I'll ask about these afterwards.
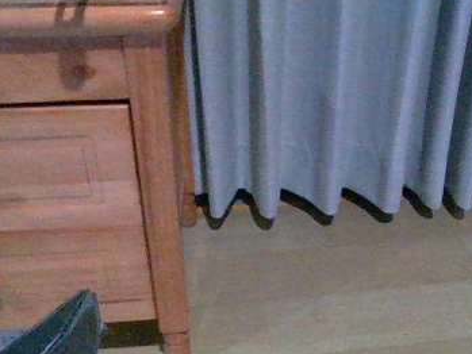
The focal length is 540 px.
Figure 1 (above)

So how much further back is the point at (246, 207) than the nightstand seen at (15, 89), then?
The gap is 591 mm.

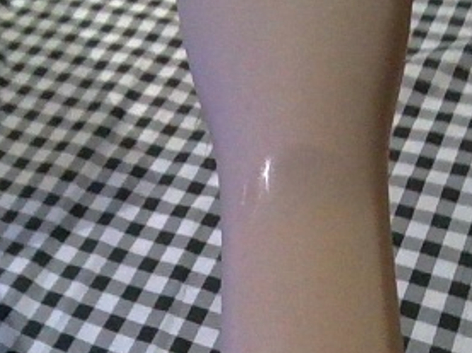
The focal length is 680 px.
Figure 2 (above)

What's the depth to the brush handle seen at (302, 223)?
Depth: 85 mm.

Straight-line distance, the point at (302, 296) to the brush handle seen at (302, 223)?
That's roughly 10 mm.

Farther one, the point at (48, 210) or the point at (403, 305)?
I think the point at (48, 210).

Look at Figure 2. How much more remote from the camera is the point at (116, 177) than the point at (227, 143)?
The point at (116, 177) sits 338 mm further back.

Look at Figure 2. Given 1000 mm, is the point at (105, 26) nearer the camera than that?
Yep

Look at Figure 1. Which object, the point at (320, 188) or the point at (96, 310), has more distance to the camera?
I'd go with the point at (320, 188).

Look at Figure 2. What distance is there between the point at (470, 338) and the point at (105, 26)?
Roughly 365 mm in a straight line.

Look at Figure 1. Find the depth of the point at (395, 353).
780 mm, roughly.

